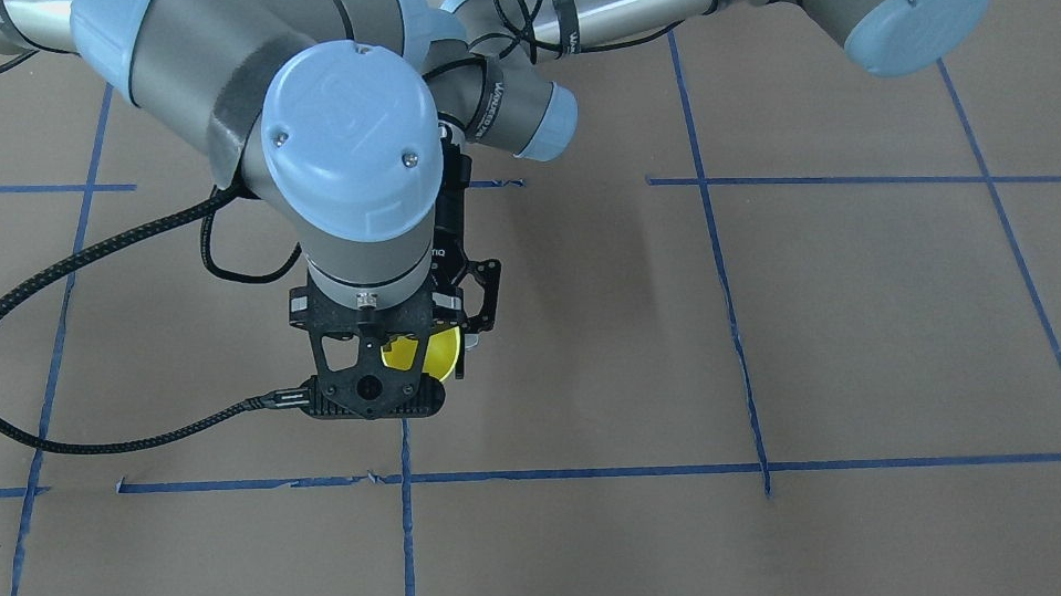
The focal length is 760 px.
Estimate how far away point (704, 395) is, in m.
0.893
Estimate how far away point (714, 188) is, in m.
1.016
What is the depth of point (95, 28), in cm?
35.2
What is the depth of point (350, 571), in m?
0.790
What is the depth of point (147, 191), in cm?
96.8
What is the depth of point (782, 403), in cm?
89.2
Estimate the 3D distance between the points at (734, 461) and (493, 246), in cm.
38.8
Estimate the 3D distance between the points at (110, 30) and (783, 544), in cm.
77.0
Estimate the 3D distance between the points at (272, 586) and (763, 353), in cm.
62.4
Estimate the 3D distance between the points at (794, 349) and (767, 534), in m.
0.238
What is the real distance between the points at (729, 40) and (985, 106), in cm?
37.3
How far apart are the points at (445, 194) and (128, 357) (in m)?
0.448
